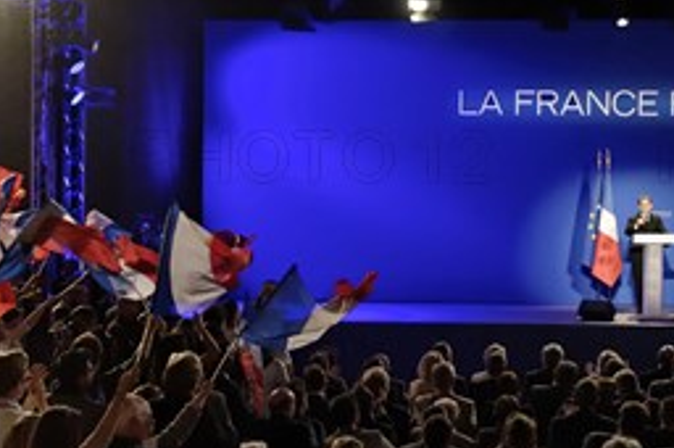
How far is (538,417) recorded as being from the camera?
884cm

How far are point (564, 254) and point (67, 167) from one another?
18.5ft

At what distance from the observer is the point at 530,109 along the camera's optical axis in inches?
672

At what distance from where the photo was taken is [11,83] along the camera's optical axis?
53.1 ft

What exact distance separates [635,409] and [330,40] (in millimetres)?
10692

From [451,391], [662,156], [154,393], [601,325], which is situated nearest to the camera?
[154,393]

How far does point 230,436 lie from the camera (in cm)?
693

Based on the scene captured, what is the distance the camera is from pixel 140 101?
670 inches

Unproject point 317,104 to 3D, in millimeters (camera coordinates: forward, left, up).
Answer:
(17225, 224, 1370)

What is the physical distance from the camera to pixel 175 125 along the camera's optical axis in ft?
56.4

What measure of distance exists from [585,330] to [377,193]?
4189mm

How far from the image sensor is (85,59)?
15778mm

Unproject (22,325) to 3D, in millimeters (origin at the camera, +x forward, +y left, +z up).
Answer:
(8133, 1686, -544)

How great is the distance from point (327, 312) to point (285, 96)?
9.83m

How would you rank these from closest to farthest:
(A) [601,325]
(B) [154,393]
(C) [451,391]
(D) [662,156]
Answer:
(B) [154,393]
(C) [451,391]
(A) [601,325]
(D) [662,156]

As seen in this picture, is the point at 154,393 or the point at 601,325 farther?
the point at 601,325

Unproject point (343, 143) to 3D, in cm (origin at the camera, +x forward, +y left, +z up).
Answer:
(1723, -8, 92)

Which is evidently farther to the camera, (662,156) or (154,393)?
(662,156)

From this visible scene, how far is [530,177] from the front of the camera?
17.1 meters

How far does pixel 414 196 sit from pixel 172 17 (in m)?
3.44

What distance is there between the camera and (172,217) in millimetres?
7679

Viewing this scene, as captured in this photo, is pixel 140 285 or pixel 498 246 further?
pixel 498 246

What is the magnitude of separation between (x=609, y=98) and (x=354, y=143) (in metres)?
2.95
